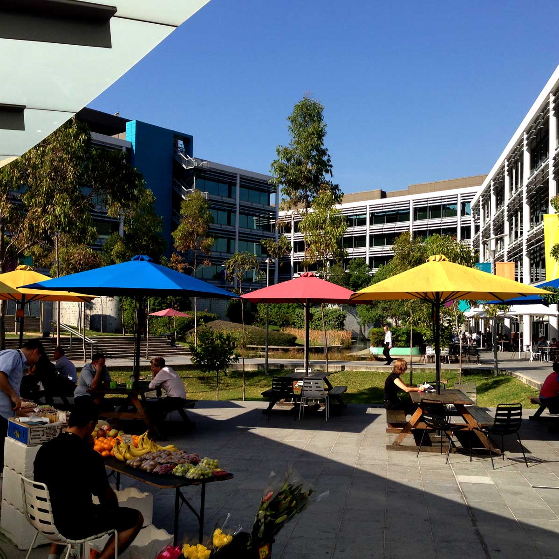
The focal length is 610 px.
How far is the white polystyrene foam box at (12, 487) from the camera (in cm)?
504.3
